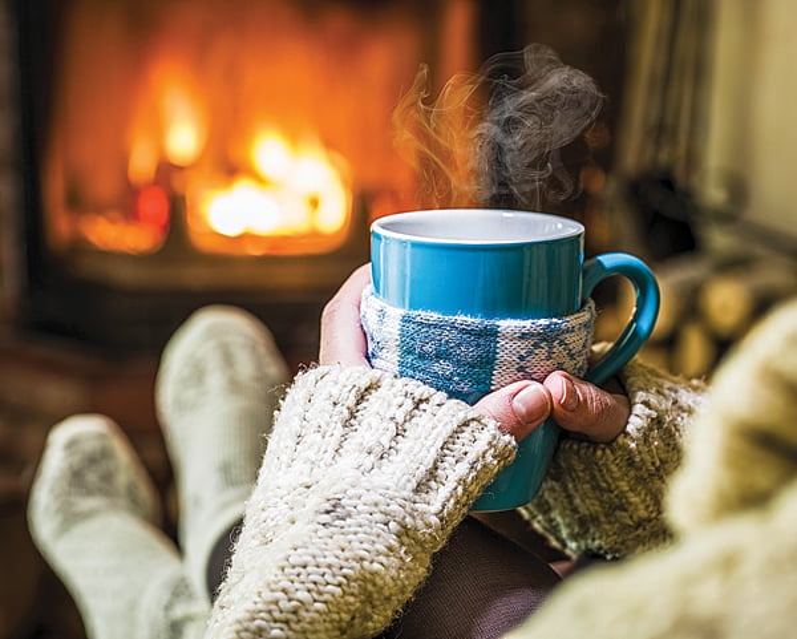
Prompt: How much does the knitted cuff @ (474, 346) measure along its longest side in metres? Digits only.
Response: 0.09

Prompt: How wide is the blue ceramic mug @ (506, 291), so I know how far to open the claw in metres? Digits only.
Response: 0.09

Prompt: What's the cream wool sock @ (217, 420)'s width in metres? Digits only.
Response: 0.08

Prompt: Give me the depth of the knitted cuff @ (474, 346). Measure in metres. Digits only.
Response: 0.58

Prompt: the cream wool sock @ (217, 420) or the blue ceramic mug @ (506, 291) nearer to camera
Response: blue ceramic mug

